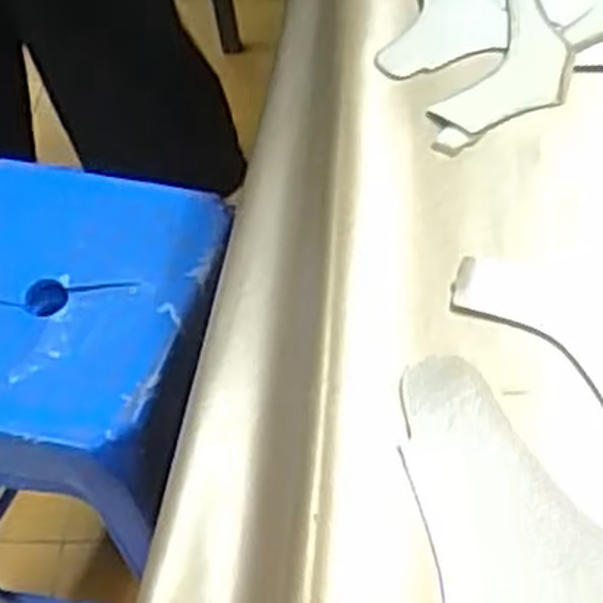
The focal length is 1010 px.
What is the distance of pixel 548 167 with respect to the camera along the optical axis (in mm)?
468

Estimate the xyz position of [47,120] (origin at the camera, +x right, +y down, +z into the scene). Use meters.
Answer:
(-0.370, -0.265, 1.518)

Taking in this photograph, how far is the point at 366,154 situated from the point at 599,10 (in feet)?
0.479

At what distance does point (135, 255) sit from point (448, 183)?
395 millimetres

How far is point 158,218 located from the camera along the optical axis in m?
0.824

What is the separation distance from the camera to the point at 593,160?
0.466 m

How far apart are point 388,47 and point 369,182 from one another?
88mm

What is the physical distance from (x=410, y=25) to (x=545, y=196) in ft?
0.427

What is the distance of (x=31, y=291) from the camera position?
82.1 cm

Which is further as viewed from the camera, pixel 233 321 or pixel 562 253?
pixel 233 321

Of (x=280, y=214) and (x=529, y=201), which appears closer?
(x=529, y=201)

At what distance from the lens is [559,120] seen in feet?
1.585

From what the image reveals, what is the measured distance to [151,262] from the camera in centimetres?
80.1

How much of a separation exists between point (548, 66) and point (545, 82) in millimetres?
11

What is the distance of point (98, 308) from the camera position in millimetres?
797

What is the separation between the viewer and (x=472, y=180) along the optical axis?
0.467m

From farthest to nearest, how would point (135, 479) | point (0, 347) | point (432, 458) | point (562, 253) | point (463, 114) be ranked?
point (0, 347)
point (135, 479)
point (463, 114)
point (562, 253)
point (432, 458)

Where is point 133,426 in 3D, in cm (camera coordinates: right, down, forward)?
(-11.7, 8.8, 71.8)

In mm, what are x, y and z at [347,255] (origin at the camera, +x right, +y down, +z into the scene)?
(21, -20, 446)

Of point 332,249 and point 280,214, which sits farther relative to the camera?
point 280,214

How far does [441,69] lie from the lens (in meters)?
0.509

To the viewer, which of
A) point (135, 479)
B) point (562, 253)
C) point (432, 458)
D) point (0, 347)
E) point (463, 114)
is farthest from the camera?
point (0, 347)

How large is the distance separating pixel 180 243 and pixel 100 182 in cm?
10.8
